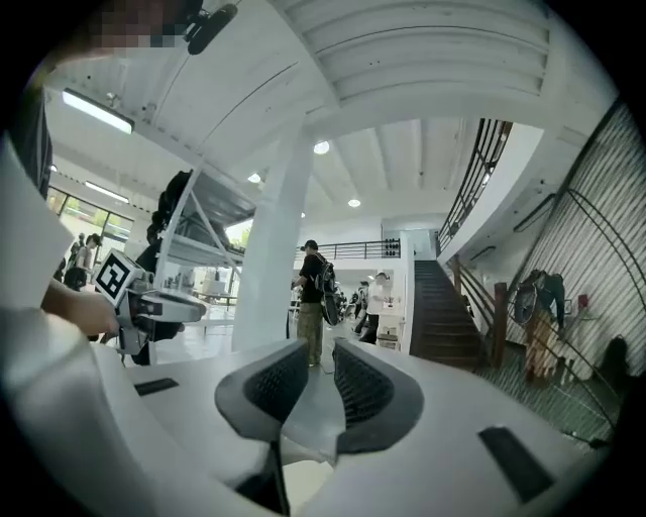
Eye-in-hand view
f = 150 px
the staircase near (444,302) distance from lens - 3.0 m
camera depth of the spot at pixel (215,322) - 0.8 m
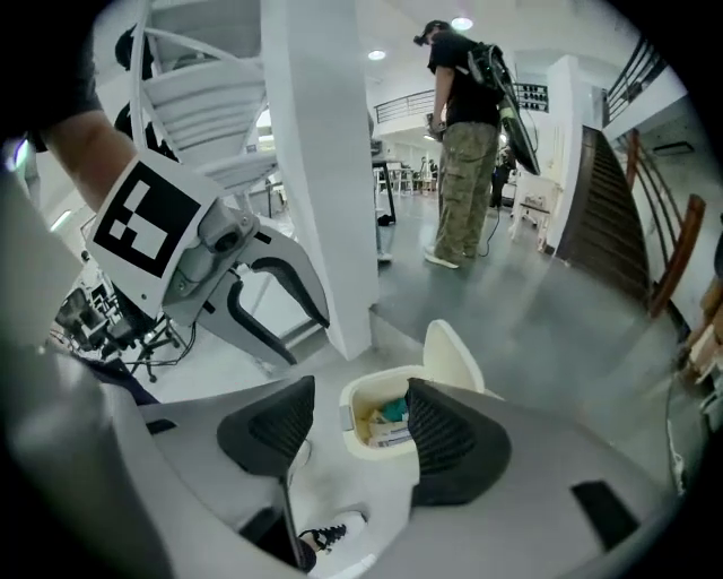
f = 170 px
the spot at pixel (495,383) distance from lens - 0.5 m
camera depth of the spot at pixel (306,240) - 0.6 m
